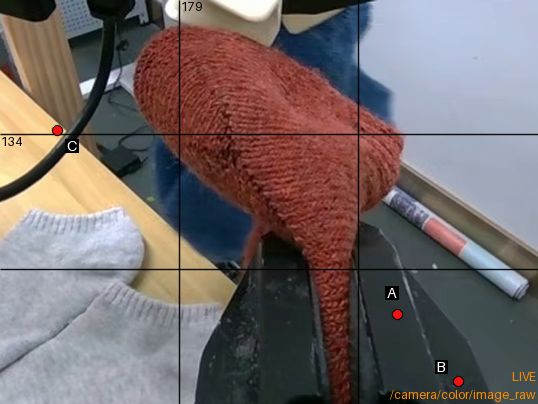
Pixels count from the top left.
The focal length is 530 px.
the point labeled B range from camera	6cm.
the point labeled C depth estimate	43cm.
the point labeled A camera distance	7cm.
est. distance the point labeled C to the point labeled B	43cm.
